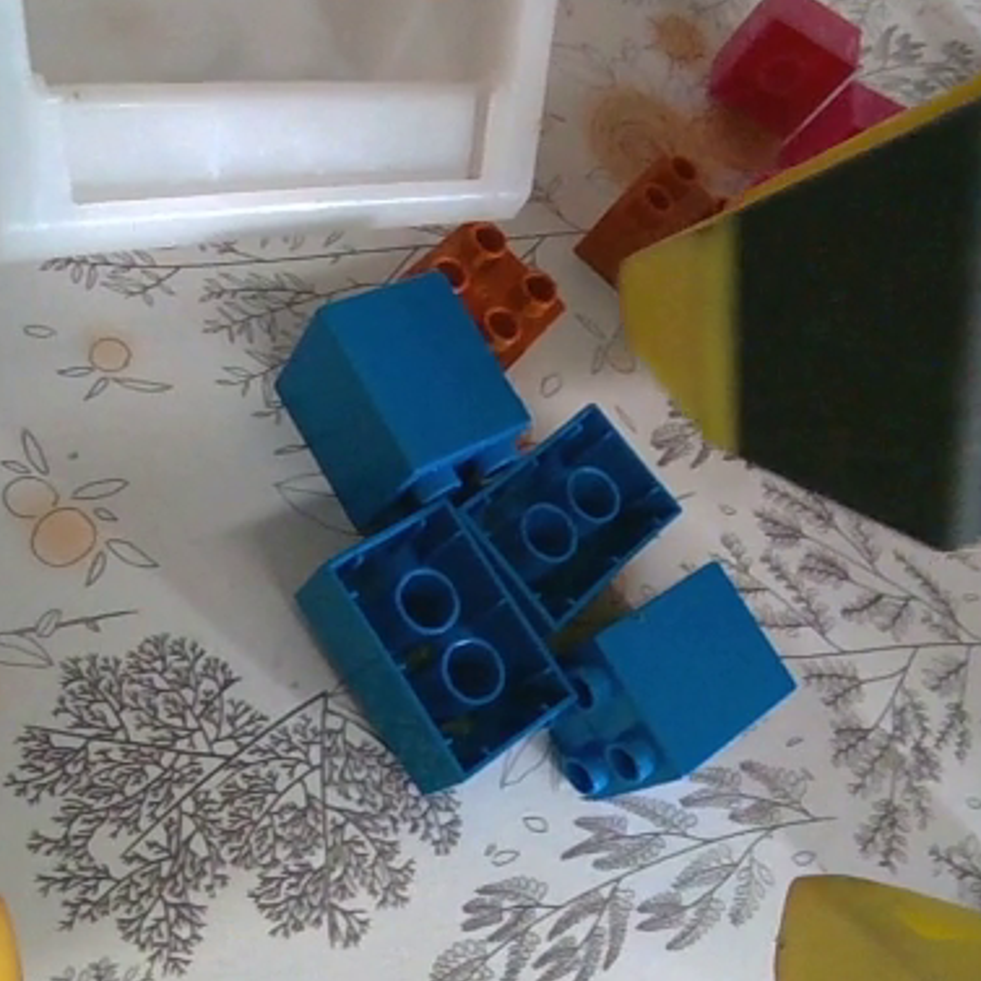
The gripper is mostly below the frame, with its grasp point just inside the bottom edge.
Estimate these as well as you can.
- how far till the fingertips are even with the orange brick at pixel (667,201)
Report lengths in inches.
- Along where the gripper points, the separation between its tips and the orange brick at pixel (667,201) is 8.1 in.
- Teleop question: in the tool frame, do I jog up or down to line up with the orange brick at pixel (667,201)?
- For pointing at the orange brick at pixel (667,201), the required vertical shift in the gripper frame is up.
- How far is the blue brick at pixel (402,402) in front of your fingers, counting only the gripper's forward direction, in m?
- Projected onto the approach axis, the distance from the fingertips to the blue brick at pixel (402,402) comes to 0.121 m.
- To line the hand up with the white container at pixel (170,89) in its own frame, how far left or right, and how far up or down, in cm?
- The in-plane displacement from the gripper axis to the white container at pixel (170,89) amounts to 4.0 cm left and 7.0 cm up.
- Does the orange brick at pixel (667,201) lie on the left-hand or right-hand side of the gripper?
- With the gripper as reference, the orange brick at pixel (667,201) sits to the right.
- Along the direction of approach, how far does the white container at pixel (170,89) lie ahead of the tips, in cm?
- In the pointing direction, the distance still to close between the jaws and the white container at pixel (170,89) is 13.3 cm.
